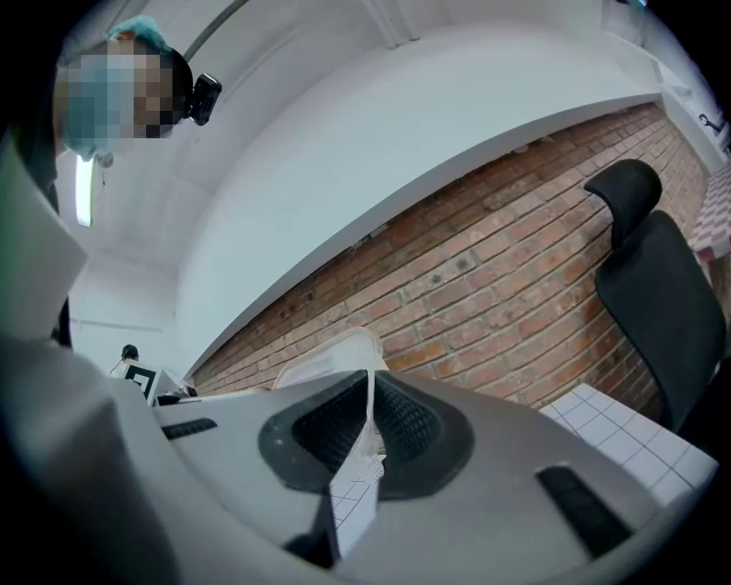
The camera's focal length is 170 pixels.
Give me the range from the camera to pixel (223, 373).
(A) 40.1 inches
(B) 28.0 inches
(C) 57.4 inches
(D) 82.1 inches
(A) 40.1 inches
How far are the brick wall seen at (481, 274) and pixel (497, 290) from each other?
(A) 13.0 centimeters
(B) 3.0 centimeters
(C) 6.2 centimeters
(C) 6.2 centimeters
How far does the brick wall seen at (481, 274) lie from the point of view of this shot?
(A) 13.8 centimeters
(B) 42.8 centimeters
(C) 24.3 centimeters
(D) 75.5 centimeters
(B) 42.8 centimeters
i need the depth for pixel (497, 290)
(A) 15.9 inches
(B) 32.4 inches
(A) 15.9 inches
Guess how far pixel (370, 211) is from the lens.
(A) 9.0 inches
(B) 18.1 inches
(B) 18.1 inches
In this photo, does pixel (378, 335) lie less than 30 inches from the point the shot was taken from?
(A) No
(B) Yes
(B) Yes
